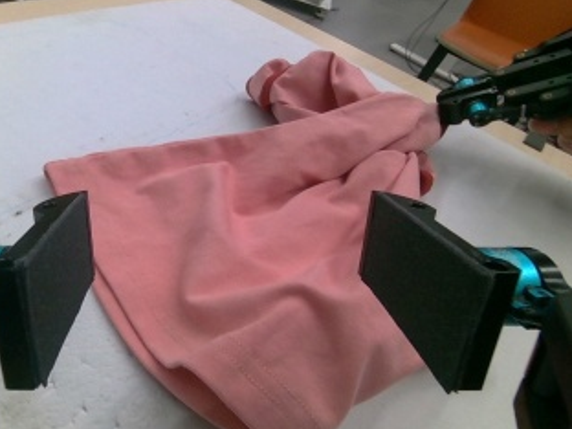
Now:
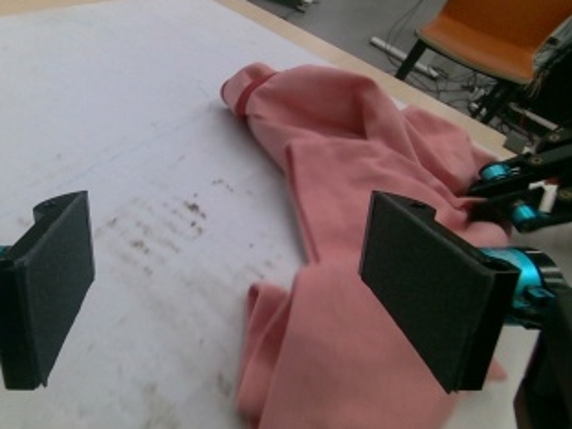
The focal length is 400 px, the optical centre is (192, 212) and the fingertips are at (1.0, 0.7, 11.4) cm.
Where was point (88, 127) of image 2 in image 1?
[127, 115]
